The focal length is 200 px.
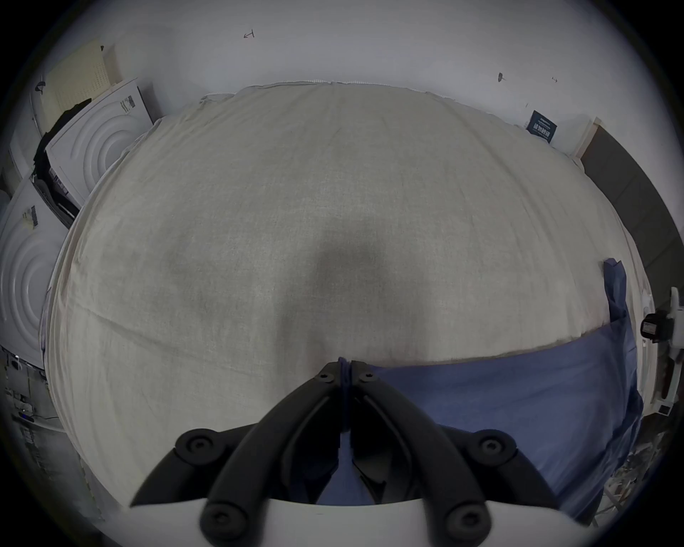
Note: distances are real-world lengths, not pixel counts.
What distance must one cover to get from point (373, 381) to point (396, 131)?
32.1cm

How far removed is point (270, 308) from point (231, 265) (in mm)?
51

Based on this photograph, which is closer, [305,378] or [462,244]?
[305,378]

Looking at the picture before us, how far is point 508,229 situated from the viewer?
6.64 inches

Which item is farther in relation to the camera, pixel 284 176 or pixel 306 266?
pixel 284 176

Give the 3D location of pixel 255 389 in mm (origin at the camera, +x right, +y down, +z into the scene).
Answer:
(-55, 73, 107)

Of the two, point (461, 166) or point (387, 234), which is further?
point (461, 166)

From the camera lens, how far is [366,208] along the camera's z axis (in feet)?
0.561

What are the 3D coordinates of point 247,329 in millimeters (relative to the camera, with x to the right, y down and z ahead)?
(-64, 38, 124)

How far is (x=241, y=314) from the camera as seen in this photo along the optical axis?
128mm

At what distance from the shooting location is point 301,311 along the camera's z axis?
131mm

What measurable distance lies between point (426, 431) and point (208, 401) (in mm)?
134

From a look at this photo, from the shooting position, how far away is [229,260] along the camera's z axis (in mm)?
147

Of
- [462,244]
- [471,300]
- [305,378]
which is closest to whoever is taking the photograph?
[305,378]

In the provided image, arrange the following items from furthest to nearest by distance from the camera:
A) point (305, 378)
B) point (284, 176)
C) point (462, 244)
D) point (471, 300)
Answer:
point (284, 176)
point (462, 244)
point (471, 300)
point (305, 378)

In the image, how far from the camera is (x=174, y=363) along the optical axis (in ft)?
0.358

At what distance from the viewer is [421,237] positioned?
158 millimetres

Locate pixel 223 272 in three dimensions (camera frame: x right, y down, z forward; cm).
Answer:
(-9.4, -0.1, 14.3)

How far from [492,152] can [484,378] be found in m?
0.367

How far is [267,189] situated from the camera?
0.183 meters

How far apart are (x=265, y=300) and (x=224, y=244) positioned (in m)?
0.068

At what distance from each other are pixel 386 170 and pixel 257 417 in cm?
24.7

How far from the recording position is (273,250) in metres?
0.151
